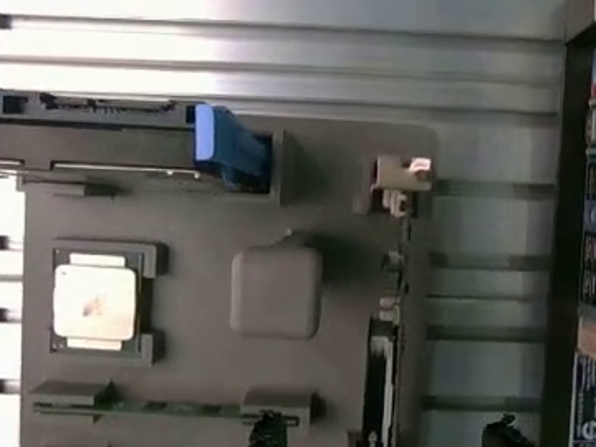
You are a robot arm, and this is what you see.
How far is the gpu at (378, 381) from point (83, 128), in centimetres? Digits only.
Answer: 15.7
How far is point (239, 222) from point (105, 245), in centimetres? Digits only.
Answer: 7.0
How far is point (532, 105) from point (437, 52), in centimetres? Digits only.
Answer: 5.9
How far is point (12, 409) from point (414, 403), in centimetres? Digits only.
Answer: 22.4
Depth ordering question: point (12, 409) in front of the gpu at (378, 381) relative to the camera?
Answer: no
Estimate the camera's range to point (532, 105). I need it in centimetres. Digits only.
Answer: 34.9
